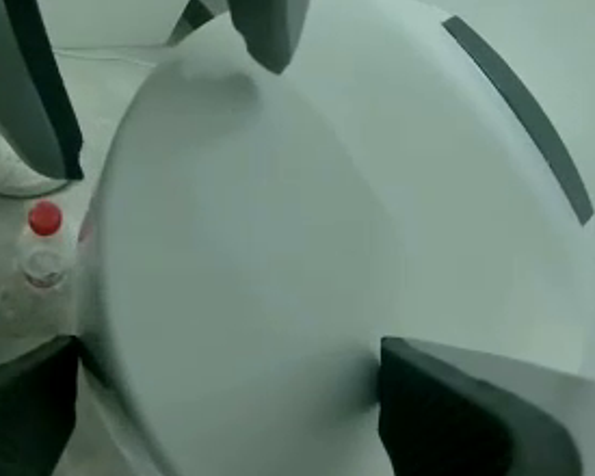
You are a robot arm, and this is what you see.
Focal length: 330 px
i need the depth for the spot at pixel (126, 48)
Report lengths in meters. The camera is 0.654 m from the spot at pixel (126, 48).
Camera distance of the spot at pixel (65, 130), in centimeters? About 7.3 cm.
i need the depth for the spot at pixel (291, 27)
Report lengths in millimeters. That's 103 mm.
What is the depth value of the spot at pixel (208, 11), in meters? Around 0.796 m.
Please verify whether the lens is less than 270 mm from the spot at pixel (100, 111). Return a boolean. false
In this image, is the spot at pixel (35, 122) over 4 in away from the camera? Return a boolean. false
